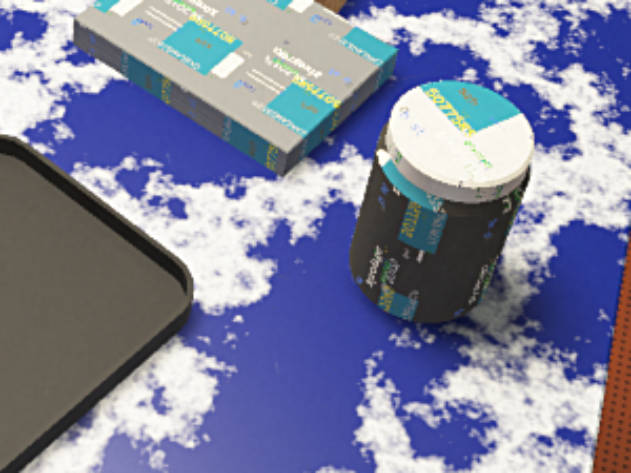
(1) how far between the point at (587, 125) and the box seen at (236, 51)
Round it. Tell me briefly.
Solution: Around 0.22 m.
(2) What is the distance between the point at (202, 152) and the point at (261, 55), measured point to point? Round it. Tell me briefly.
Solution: Approximately 0.07 m.
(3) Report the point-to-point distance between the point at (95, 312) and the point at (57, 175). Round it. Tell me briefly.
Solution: About 0.09 m.
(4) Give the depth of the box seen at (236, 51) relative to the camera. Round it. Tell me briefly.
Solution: Roughly 0.84 m from the viewpoint.
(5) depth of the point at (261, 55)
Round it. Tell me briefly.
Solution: The depth is 0.84 m.
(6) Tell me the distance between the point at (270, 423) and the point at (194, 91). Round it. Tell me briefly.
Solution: That's roughly 0.21 m.
